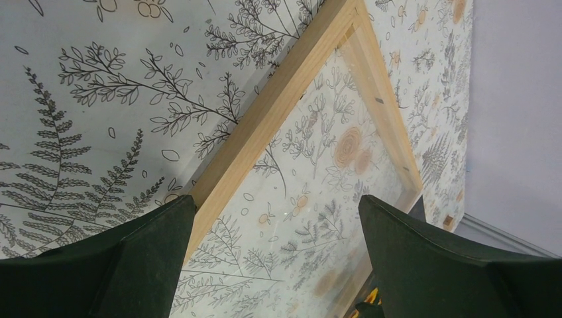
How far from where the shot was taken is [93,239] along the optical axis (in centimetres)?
8.7

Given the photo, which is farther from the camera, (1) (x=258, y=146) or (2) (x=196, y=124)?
(1) (x=258, y=146)

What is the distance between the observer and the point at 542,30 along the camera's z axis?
31.5 cm

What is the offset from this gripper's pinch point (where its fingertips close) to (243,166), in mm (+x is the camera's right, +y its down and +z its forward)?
(-21, -16, 18)

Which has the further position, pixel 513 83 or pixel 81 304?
pixel 513 83

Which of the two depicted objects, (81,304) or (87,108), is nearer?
(81,304)

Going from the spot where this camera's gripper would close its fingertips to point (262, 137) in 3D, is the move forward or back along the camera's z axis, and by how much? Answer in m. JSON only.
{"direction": "forward", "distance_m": 0.019}

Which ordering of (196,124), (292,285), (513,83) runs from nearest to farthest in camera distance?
(196,124)
(292,285)
(513,83)

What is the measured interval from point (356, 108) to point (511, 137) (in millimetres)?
417

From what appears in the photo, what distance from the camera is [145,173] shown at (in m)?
0.138

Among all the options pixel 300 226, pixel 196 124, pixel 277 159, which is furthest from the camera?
pixel 300 226

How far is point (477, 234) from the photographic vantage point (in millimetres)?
942

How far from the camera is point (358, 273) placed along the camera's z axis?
41.7 cm

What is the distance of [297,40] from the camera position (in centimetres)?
17.1

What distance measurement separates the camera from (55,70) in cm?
10.1

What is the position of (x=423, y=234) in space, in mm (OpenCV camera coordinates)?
(45, 23, 90)

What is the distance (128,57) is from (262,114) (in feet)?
0.238

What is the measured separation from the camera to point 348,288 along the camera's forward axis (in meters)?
0.412

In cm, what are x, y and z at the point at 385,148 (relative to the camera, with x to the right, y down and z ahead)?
(11.4, -1.6, 31.5)

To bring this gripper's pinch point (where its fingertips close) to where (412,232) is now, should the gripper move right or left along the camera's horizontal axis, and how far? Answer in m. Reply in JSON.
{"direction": "right", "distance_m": 0.044}

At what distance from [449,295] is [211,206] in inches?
4.87

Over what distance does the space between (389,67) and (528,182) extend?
53.6 centimetres

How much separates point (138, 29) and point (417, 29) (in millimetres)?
247

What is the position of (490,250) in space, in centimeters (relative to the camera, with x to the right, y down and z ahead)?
(5.5, 2.4, 7.5)

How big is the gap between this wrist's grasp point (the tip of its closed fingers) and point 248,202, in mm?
53

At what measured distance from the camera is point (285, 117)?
174 millimetres

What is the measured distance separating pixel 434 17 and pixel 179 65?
0.265 meters
